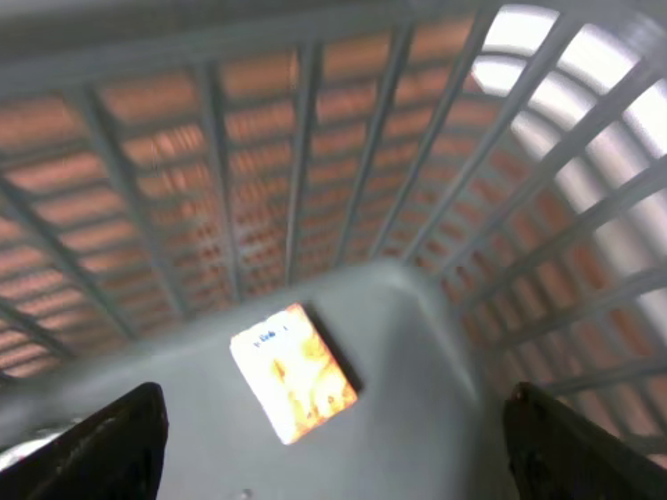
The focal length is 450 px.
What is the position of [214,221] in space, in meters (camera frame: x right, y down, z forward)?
(-0.057, -0.014, 0.215)

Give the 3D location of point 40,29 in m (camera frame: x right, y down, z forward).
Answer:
(-0.070, -0.053, 0.107)

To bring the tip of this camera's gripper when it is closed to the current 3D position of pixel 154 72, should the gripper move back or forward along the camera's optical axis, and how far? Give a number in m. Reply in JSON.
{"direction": "forward", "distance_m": 0.035}

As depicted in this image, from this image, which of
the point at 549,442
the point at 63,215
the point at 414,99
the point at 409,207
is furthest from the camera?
the point at 409,207

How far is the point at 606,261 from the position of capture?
216 mm

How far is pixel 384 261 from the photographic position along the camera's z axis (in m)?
0.35

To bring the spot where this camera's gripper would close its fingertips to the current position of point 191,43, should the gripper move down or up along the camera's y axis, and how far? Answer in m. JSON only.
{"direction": "up", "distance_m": 0.092}

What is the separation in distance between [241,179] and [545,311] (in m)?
0.19

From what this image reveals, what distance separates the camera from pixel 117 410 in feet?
0.26

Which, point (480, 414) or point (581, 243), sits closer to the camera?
point (581, 243)

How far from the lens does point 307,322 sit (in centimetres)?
30.3

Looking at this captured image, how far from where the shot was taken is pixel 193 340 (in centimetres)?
30.7

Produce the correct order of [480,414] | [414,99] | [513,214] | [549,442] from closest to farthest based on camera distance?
[549,442] → [414,99] → [513,214] → [480,414]

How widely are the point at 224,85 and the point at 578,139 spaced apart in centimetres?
16.1

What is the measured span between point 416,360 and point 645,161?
20.1cm

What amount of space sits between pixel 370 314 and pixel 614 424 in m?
0.17

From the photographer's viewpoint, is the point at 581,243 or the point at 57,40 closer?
the point at 57,40

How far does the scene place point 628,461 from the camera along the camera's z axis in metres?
0.06

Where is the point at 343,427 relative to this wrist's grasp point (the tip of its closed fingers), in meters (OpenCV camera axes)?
(0.008, 0.086, 0.211)

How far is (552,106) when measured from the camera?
20.8 cm

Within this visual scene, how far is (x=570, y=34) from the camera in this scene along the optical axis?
0.603ft

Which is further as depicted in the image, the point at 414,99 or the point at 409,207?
the point at 409,207

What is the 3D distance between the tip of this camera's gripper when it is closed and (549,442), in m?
0.04

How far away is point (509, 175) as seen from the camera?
0.810 ft

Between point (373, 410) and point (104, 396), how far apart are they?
0.580ft

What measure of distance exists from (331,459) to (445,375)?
0.10 m

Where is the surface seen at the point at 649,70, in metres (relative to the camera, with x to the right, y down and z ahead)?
(0.123, -0.070, 0.173)
